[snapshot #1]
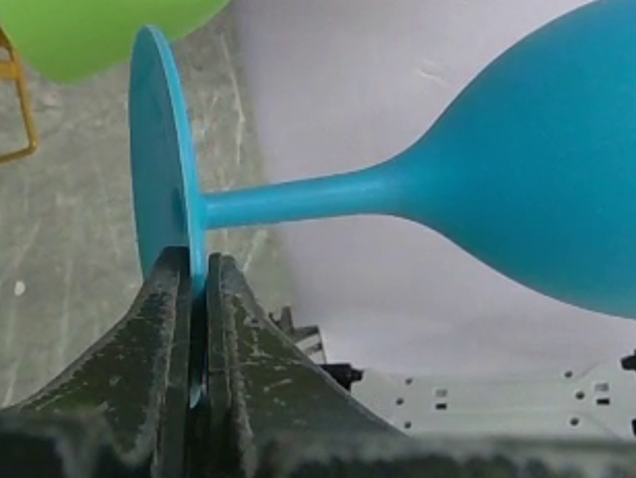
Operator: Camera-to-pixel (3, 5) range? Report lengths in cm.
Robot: Its depth is about 28 cm.
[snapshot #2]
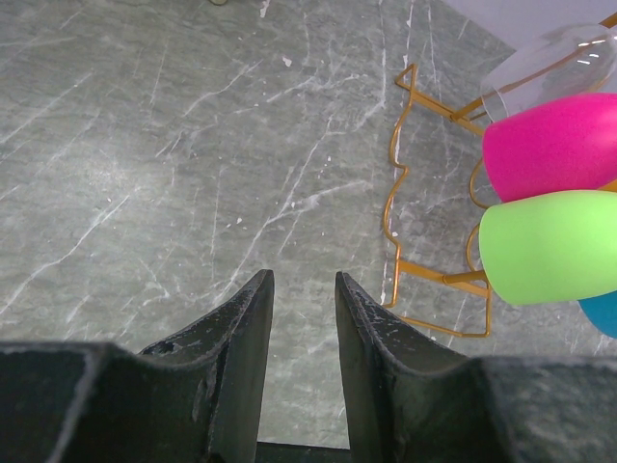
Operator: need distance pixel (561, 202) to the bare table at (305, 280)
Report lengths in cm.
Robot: 25 cm
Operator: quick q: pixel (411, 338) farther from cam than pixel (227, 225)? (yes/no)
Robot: No
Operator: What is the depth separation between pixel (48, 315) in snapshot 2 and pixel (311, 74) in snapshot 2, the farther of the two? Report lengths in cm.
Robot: Roughly 18 cm.
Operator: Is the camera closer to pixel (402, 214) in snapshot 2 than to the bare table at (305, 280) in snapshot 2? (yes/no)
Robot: No
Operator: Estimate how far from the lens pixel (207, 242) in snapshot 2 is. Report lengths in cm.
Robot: Roughly 38 cm from the viewpoint.
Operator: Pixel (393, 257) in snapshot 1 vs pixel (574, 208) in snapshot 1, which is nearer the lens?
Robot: Going with pixel (574, 208) in snapshot 1.
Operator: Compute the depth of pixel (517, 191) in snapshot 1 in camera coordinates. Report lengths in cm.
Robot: Its depth is about 18 cm.
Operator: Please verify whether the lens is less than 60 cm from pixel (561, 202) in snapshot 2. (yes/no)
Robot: Yes
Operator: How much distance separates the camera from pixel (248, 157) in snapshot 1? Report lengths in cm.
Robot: It's roughly 88 cm from the lens.
